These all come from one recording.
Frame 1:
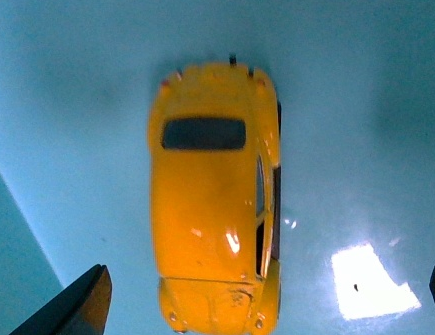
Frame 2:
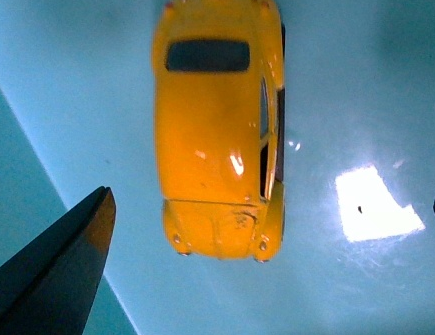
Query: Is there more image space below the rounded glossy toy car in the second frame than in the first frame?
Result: Yes
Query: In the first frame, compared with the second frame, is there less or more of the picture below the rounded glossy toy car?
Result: Less
